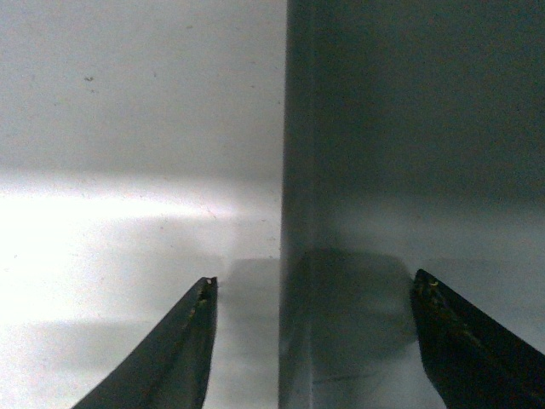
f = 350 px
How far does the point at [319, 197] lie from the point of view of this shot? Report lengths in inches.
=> 4.0 inches.
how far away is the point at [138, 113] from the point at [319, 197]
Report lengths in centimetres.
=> Straight line: 6.3 centimetres.
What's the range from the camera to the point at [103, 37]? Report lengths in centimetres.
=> 11.1 centimetres or so.
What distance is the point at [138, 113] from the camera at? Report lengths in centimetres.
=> Somewhere near 10.9 centimetres.
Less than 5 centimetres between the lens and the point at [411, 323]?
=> no
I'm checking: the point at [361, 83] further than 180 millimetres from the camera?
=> no
